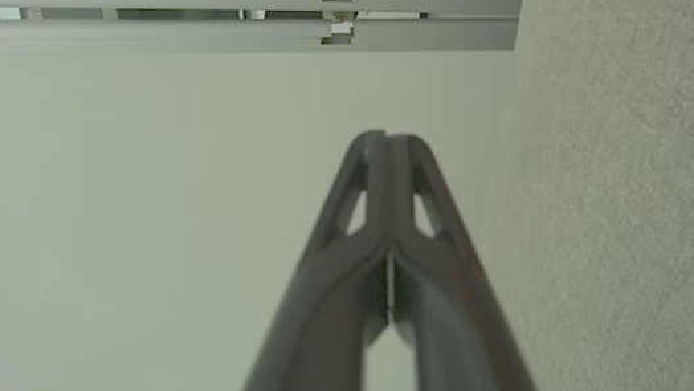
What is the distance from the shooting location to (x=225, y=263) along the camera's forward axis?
62.1 cm

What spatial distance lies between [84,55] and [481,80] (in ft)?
1.044

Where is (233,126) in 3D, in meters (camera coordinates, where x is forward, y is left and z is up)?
(0.537, 0.092, 0.056)

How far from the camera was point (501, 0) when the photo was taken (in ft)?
1.610

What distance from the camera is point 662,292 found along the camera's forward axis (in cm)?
24.1

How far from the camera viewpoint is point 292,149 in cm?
55.3

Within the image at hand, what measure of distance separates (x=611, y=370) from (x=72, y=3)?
1.374ft

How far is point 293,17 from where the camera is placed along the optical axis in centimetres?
48.6

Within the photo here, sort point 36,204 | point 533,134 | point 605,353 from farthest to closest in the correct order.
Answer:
point 36,204 → point 533,134 → point 605,353

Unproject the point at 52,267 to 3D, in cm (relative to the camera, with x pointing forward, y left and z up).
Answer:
(61.2, 26.5, -6.3)

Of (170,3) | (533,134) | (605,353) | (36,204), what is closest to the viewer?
(605,353)

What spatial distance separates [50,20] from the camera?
0.474 meters

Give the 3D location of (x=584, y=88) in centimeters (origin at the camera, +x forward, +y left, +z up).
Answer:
(29.5, -11.0, 4.9)

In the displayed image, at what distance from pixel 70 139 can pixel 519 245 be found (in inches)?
14.22

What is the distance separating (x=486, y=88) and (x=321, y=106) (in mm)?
143

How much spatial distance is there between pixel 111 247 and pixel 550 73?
42.6cm

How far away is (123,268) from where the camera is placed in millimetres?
617

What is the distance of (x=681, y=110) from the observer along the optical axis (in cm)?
21.8

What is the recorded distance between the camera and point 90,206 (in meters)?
0.575

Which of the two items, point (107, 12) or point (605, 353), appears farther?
point (107, 12)

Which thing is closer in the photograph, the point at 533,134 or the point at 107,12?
the point at 533,134

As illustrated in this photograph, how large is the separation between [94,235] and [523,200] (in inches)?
15.11
